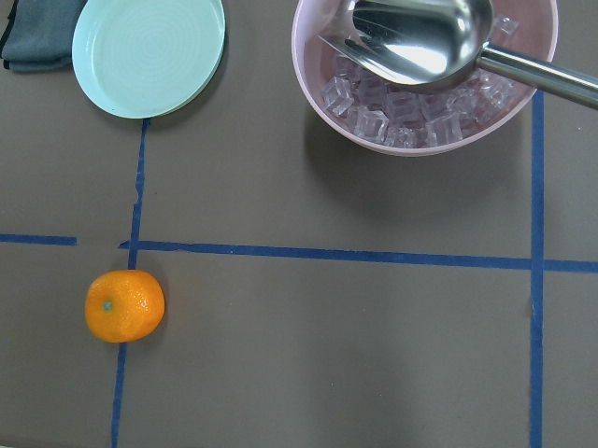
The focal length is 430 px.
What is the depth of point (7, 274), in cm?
50.2
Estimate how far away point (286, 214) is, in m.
0.441
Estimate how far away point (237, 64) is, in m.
0.470
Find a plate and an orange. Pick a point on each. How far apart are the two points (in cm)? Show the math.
Plate: pixel (146, 55), depth ≈ 49.2 cm
Orange: pixel (125, 299), depth ≈ 41.1 cm
Offset in the image plane ≈ 26.4 cm
Depth offset = 49.2 − 41.1 = 8.1 cm
Distance = √(offset in the image plane² + depth offset²) = √(26.4² + 8.1²) = 27.6 cm
